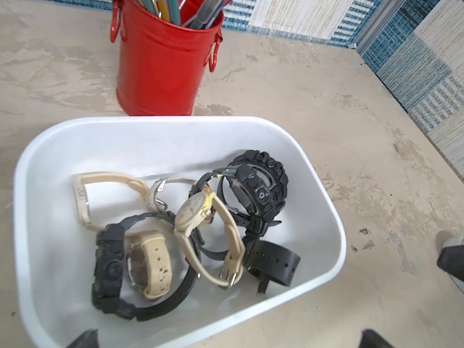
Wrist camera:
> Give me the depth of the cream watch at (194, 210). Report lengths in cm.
19.1 centimetres.
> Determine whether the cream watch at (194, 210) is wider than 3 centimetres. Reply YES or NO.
YES.
